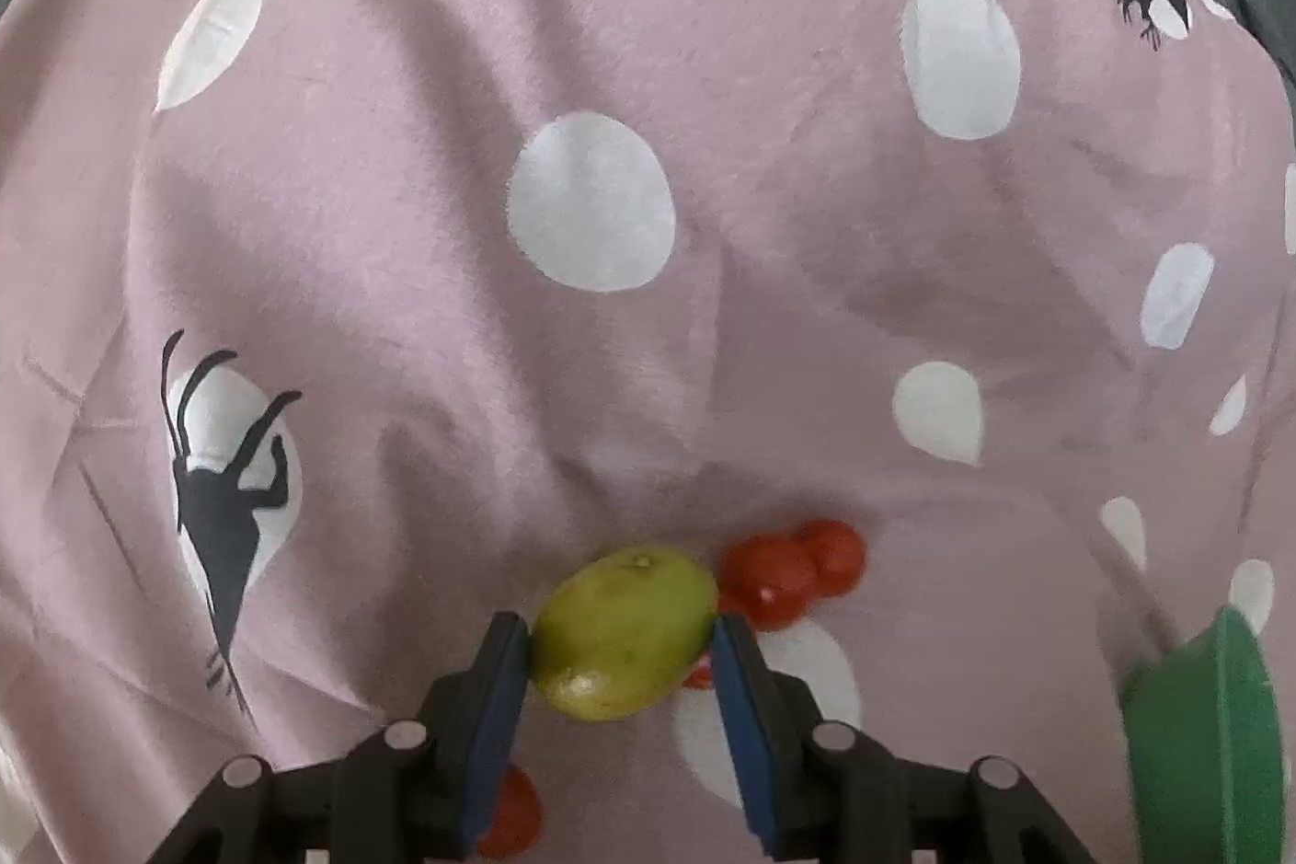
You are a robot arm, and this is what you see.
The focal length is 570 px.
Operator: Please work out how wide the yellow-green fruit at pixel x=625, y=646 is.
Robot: Around 0.05 m, I'd say.
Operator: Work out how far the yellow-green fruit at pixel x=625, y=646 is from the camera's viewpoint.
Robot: About 0.11 m from the camera.
